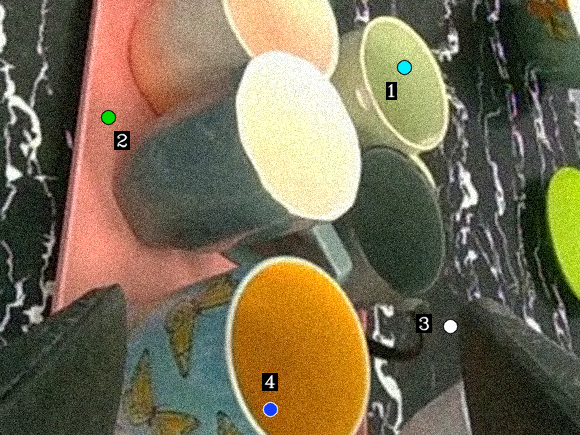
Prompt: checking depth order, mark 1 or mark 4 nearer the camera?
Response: mark 4

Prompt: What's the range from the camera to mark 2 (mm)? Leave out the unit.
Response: 438

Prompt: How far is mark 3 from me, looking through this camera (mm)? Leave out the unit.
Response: 629

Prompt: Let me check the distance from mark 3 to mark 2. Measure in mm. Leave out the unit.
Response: 325

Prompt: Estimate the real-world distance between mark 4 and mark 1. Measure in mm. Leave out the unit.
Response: 263

